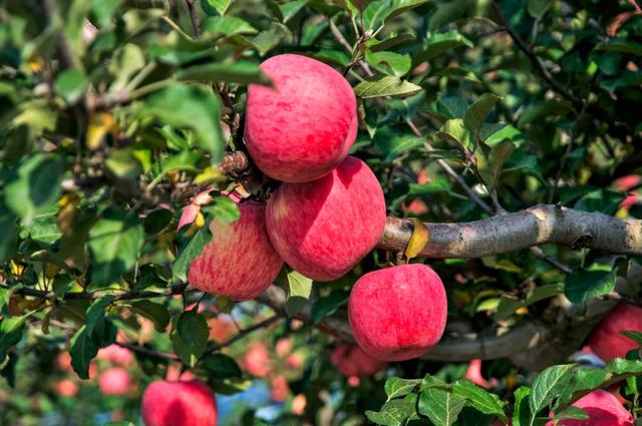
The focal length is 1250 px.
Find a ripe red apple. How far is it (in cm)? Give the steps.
Position in the image: (300, 119)
Endpoints: (291, 181), (308, 57)
Span in pixels = sqrt((308 - 291)^2 + (181 - 57)^2) = 125 px
Physical span: about 7.9 cm
Depth = focal length * physical span / span in pixels = 1250 * 7.9 / 125 = 79.0 cm
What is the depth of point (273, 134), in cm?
78.6
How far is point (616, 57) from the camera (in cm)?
111.8
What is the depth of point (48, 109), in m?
0.676
